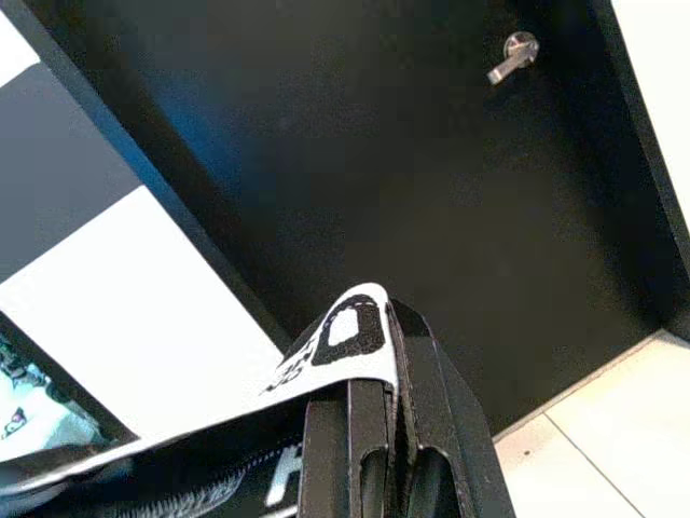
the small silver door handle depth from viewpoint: 0.875 meters
